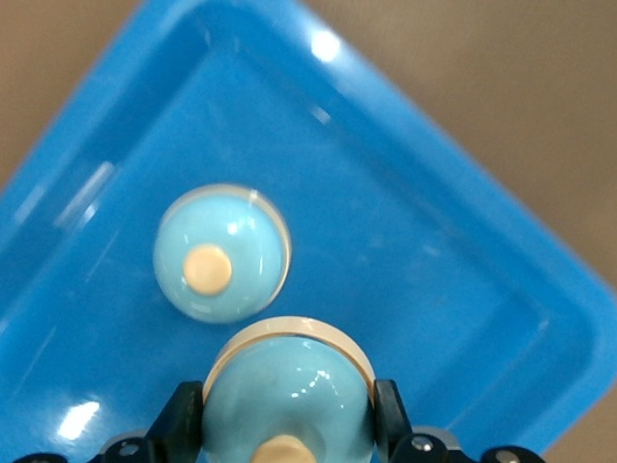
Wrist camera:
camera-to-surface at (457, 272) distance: 225 mm.
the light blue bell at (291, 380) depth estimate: 133 mm.
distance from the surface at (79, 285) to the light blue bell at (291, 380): 148 mm.
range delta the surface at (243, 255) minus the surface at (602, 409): -50 mm.
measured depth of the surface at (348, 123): 207 mm.
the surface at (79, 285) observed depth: 229 mm.
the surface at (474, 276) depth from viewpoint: 225 mm.
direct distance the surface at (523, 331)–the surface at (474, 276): 40 mm.
